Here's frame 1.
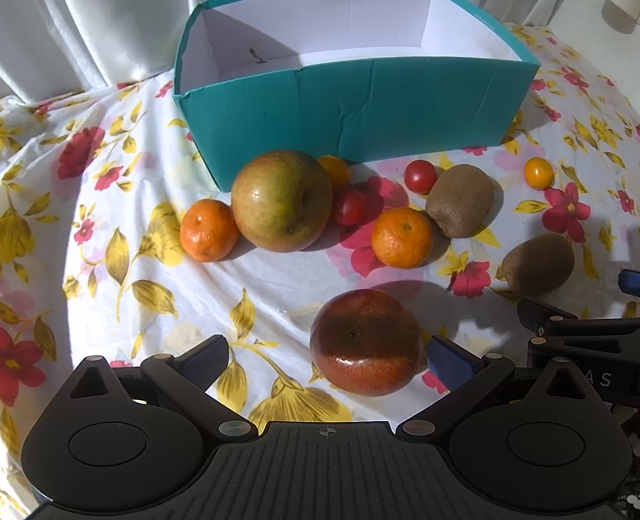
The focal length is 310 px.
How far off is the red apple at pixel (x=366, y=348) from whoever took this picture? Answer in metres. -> It's 0.159 m away.
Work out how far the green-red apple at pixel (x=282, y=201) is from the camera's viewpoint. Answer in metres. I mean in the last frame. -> That's 0.185 m.
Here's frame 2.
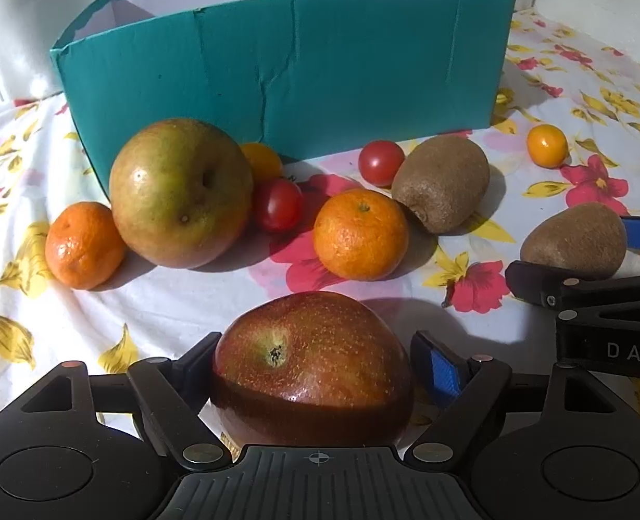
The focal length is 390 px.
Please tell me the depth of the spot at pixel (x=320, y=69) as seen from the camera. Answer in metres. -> About 0.202 m from the camera.
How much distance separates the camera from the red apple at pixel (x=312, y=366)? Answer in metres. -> Close to 0.100 m.
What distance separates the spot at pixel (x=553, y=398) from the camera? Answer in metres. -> Its depth is about 0.075 m.
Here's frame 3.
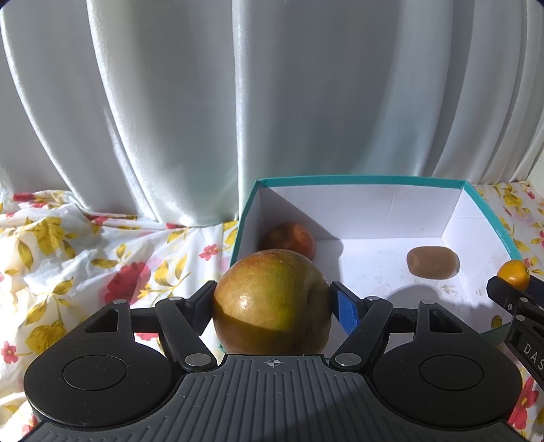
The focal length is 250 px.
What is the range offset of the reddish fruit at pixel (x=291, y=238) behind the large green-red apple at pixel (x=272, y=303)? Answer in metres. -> About 0.199 m.
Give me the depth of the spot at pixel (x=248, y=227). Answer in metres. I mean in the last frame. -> Looks like 0.272 m.
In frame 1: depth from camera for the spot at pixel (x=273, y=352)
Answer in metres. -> 0.209 m from the camera.
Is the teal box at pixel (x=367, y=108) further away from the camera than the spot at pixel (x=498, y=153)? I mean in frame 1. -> No.
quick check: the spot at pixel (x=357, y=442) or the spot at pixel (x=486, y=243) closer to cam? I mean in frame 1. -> That would be the spot at pixel (x=357, y=442).
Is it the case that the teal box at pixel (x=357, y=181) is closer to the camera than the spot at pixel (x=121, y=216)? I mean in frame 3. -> Yes.
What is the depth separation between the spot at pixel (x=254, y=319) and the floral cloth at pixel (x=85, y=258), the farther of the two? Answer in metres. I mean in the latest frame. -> About 0.206 m further away.
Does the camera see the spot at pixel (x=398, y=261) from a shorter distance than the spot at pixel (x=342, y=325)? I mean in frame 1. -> No.
